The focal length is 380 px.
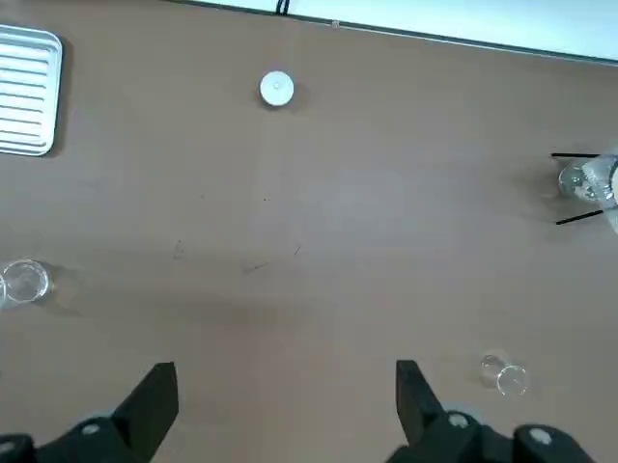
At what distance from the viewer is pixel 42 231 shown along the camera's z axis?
60.8 cm

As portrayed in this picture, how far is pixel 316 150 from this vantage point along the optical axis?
2.032 ft

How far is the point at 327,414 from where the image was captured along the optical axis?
2.064 ft

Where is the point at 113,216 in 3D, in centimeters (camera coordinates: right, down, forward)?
(-32.3, -2.7, 61.1)

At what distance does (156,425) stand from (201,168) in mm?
537

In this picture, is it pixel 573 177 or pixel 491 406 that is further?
pixel 491 406

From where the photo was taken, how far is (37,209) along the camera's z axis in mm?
606

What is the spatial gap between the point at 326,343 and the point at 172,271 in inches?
11.16

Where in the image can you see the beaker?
(24, 282)

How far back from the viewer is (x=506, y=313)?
635 mm

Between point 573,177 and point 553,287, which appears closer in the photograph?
point 573,177

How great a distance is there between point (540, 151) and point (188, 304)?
0.646 meters

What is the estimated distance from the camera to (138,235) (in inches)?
24.14

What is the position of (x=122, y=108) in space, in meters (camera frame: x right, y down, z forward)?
(-0.308, -0.204, 0.608)

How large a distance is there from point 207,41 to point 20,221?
0.424m

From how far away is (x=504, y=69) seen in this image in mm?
627

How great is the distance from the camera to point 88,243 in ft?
2.003
